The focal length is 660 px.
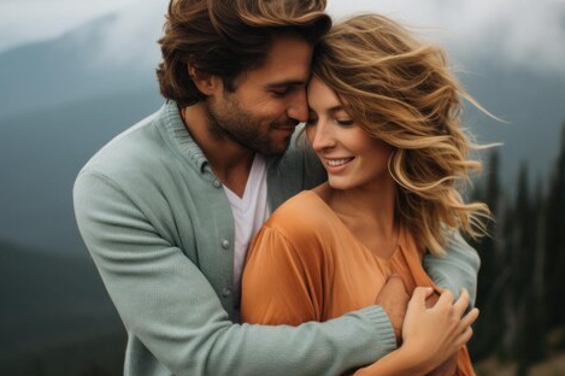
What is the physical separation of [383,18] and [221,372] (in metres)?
1.40

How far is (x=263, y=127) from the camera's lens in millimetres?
2507

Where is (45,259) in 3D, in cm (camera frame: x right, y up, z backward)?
(-1037, -314, -2954)

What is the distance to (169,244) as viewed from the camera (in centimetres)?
227

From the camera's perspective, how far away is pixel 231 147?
8.55 ft

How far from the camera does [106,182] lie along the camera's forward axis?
2254 mm

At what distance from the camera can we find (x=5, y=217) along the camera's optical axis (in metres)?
30.2

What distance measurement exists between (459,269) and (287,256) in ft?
3.13

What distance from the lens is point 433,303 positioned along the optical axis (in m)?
2.31

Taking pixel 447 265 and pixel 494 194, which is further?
pixel 494 194

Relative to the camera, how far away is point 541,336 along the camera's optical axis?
2870cm

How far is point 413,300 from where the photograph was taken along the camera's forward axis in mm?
2209

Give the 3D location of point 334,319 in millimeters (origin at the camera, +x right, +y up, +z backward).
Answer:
(165, -420, -2096)

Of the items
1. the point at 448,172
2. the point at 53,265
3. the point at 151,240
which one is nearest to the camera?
the point at 151,240

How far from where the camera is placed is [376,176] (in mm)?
2501

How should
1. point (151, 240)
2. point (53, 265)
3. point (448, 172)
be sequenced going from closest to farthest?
point (151, 240) → point (448, 172) → point (53, 265)

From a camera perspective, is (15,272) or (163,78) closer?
(163,78)

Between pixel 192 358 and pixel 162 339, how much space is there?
0.43 feet

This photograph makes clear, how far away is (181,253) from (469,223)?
134 centimetres

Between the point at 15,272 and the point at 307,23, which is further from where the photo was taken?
the point at 15,272

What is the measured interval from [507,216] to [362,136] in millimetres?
31667

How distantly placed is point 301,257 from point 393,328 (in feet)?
1.24

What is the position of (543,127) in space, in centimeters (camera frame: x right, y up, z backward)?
(1295, 302, -3240)
